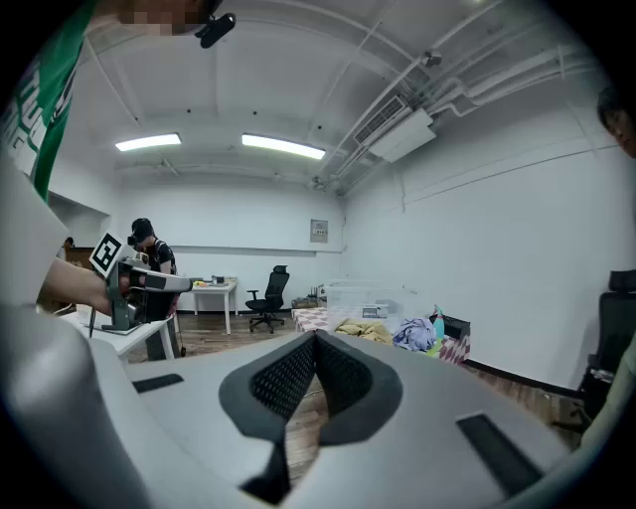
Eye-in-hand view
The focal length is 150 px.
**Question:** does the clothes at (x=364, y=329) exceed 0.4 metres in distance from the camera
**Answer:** Yes

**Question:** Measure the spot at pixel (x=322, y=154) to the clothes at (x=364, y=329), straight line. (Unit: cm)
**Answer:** Around 235.3 centimetres

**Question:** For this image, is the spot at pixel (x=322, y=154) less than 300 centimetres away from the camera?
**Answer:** Yes

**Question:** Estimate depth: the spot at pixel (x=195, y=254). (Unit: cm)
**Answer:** Around 260.9 centimetres

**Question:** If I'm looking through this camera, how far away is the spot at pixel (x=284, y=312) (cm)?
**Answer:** Around 327.1 centimetres

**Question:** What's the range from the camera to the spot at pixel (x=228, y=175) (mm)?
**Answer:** Around 2747 millimetres

